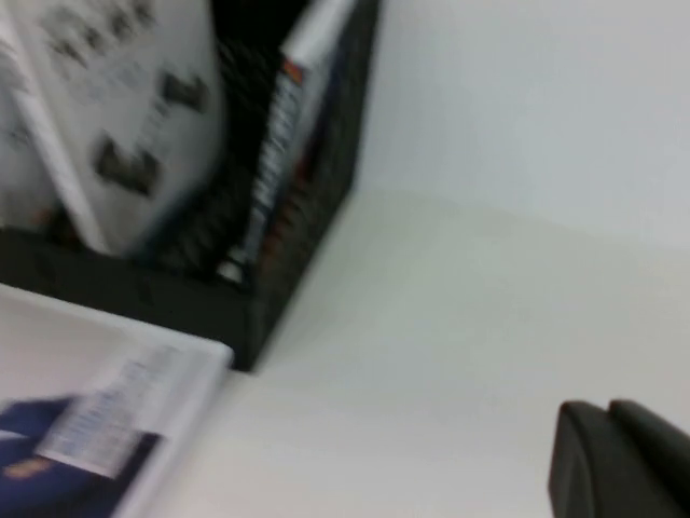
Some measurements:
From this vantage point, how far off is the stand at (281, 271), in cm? 47.1 centimetres.
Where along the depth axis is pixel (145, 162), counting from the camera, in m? 0.492 metres.
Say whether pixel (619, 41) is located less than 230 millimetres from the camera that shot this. No.
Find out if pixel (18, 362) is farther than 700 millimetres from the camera No.
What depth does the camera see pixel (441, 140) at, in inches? 24.8 inches.
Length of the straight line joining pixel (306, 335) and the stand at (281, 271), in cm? 7.5 centimetres.
